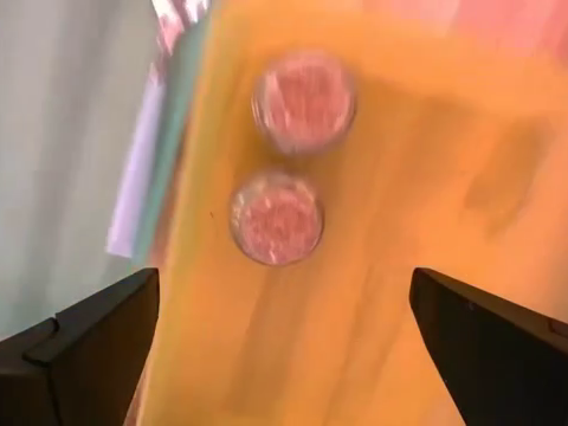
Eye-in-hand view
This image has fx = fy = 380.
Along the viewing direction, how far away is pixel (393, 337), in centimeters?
The range from the camera to pixel (393, 337) is 24.0 centimeters.
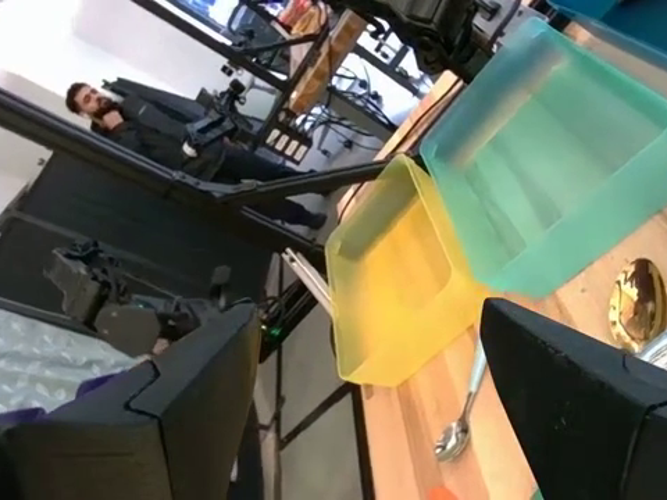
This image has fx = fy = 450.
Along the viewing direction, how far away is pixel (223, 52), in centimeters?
The range from the camera to pixel (223, 52) is 170.3 centimeters.
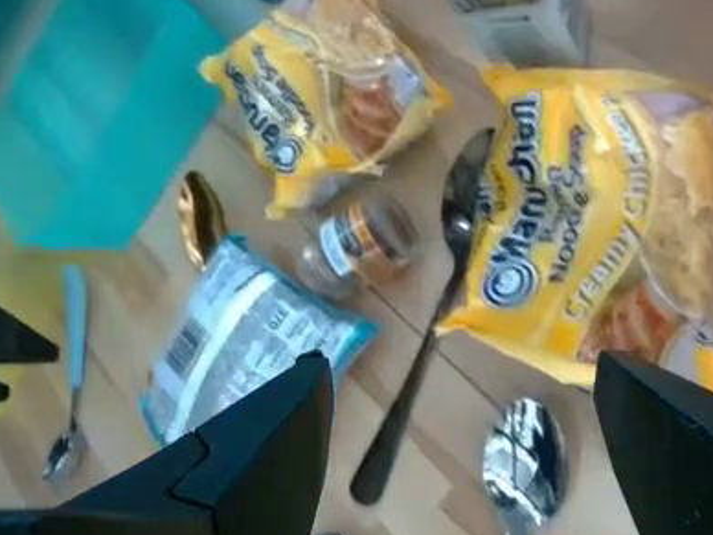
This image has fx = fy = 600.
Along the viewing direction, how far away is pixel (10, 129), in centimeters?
The range from the camera to pixel (10, 129) is 53.7 centimeters.
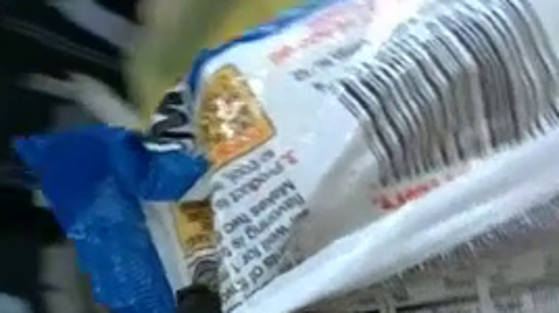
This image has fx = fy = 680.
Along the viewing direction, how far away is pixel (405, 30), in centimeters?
The range from the camera to pixel (405, 30) is 9.9 centimeters.
